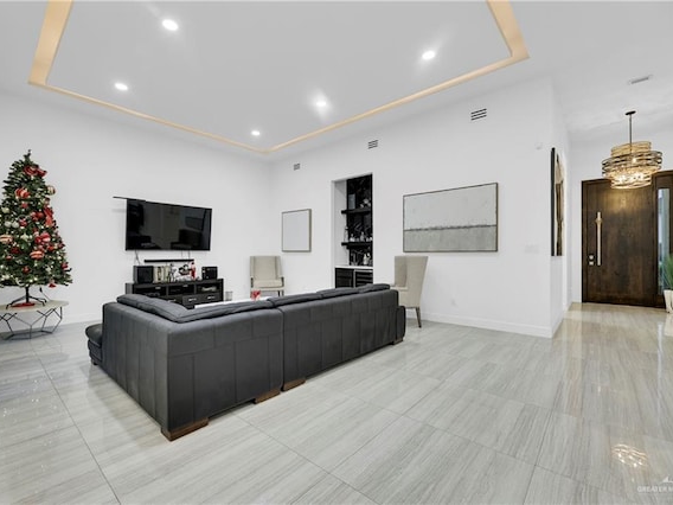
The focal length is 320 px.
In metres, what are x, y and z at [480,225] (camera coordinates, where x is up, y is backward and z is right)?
(0.39, -4.67, 2.08)

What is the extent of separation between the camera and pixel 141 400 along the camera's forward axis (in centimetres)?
213

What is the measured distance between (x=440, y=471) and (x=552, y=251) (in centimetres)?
368

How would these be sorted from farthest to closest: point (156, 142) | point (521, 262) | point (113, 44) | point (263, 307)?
point (156, 142) → point (521, 262) → point (113, 44) → point (263, 307)

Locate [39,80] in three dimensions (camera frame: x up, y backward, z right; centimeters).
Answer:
(226, -401, -389)

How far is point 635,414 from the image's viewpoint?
88.0 inches

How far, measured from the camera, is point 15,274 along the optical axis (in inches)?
148

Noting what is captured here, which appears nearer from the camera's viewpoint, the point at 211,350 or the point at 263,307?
the point at 211,350

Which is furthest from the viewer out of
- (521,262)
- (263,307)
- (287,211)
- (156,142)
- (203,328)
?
(287,211)

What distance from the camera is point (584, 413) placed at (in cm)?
224

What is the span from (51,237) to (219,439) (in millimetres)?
4073

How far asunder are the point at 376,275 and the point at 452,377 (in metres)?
3.15

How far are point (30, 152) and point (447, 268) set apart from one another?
6171 millimetres

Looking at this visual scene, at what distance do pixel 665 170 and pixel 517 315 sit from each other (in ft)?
15.8

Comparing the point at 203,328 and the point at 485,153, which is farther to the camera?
the point at 485,153

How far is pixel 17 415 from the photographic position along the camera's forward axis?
6.82 feet

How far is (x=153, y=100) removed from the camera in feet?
15.0

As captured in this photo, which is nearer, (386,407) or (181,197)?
(386,407)

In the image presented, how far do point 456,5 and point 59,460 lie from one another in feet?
14.6

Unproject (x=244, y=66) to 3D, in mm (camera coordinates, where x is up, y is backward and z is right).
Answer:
(2279, -3855, -1135)

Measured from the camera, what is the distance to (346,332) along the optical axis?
10.1 feet

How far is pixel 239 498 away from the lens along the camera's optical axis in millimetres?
1408

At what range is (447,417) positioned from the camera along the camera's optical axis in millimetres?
2158
